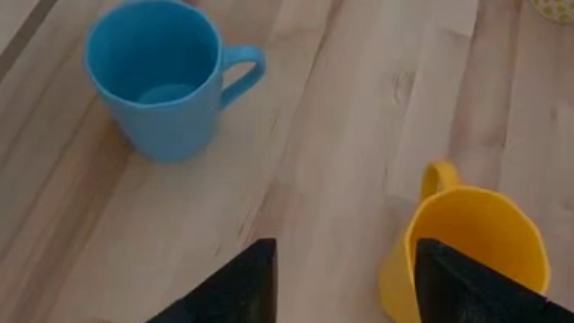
- lateral correction for the blue mug: left
- forward reach from fingertips to the blue mug: 0.288 meters
- wrist image vertical delta from the gripper axis to the blue mug: up by 0.013 meters
